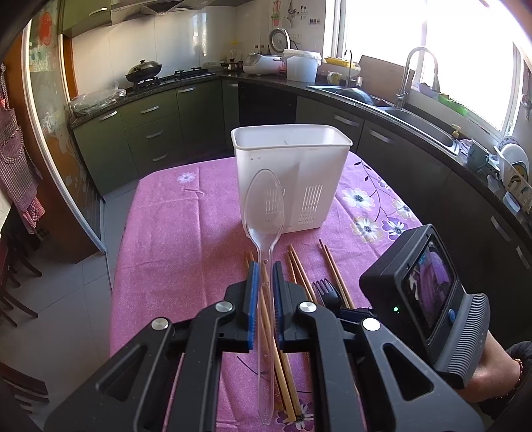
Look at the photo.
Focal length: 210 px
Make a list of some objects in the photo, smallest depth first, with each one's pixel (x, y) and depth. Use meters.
- white plastic basket: [308, 161], 0.229 m
- black fork: [331, 299], 0.241 m
- metal faucet: [403, 92], 0.760 m
- stainless steel sink: [378, 102], 0.880 m
- wooden cutting board: [381, 79], 0.891 m
- white plastic bucket: [302, 66], 0.992 m
- black wok with lid: [144, 70], 1.087 m
- white rice cooker: [255, 63], 1.140 m

